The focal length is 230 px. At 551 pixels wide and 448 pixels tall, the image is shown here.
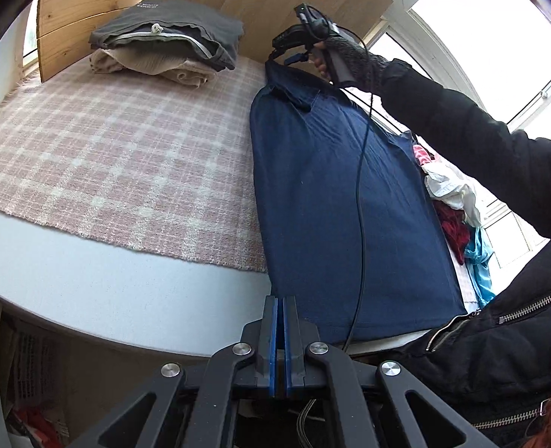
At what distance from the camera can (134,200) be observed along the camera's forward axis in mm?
171

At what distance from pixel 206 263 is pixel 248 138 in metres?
0.19

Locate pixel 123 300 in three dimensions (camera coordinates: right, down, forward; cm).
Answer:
(-10.6, 5.0, 12.9)

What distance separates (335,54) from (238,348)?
0.45m

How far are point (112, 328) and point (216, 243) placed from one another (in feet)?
0.36

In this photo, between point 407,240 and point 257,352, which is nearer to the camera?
point 257,352

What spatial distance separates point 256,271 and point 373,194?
0.26m

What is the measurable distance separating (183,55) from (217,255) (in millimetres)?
290

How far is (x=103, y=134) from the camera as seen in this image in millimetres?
186

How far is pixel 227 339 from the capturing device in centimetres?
15.1

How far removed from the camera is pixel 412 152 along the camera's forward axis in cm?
59.6

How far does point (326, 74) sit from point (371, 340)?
427 millimetres

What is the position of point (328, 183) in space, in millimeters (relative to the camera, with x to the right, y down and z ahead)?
(72, -55, 305)

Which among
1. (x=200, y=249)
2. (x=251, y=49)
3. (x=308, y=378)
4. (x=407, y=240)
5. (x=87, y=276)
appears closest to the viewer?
(x=308, y=378)

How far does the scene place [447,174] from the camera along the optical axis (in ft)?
1.75

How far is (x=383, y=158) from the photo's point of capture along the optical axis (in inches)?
18.85

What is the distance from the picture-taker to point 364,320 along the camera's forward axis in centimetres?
21.5

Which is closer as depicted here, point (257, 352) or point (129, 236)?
point (257, 352)

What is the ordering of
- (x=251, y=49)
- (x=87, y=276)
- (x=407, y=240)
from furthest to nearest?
(x=251, y=49) → (x=407, y=240) → (x=87, y=276)

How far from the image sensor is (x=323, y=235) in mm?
248

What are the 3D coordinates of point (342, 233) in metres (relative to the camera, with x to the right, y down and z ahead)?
(0.079, 0.011, 0.267)

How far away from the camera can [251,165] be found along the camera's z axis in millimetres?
268

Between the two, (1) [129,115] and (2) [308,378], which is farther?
(1) [129,115]
